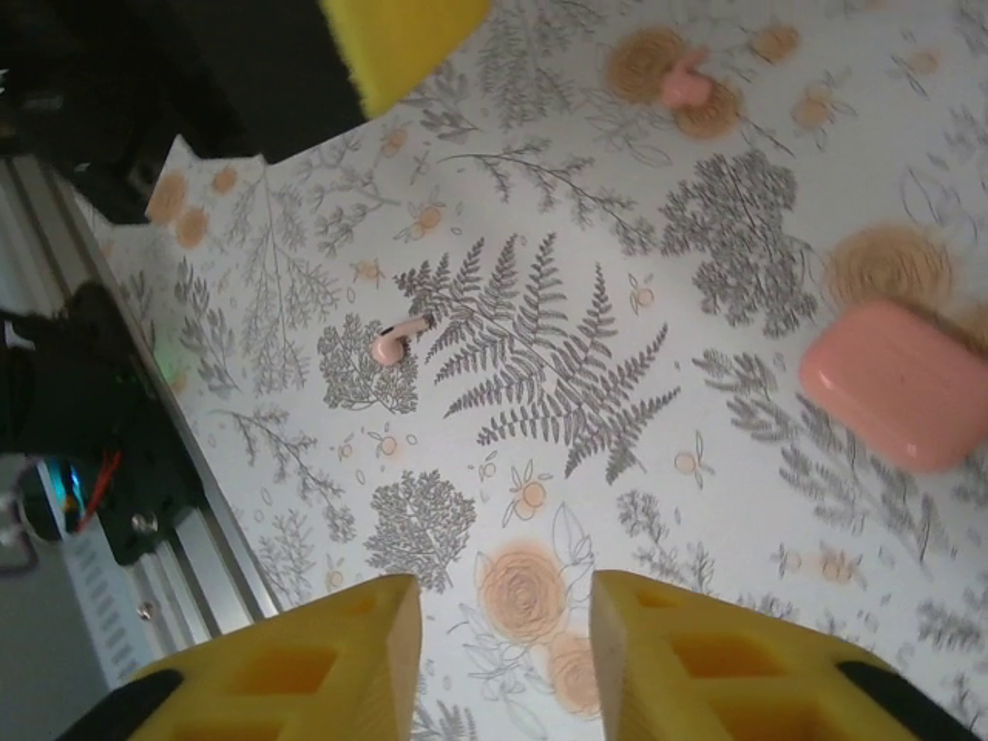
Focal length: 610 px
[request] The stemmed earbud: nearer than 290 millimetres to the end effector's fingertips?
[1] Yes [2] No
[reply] 1
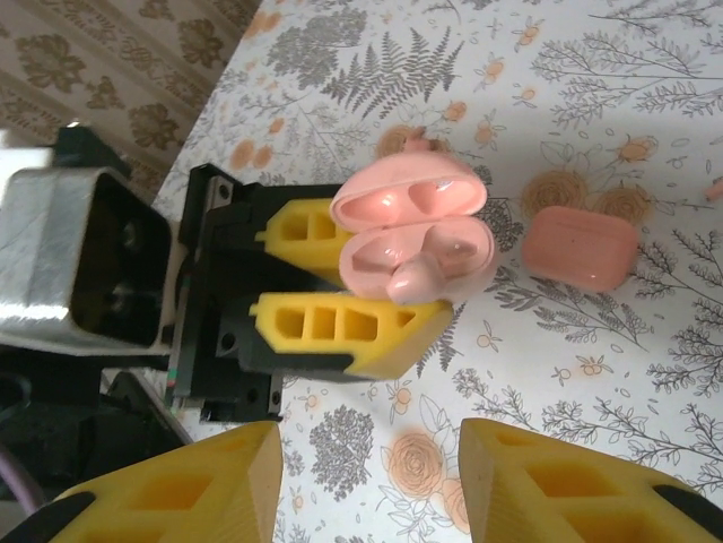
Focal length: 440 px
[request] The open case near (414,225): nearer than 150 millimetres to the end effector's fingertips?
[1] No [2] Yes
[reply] 2
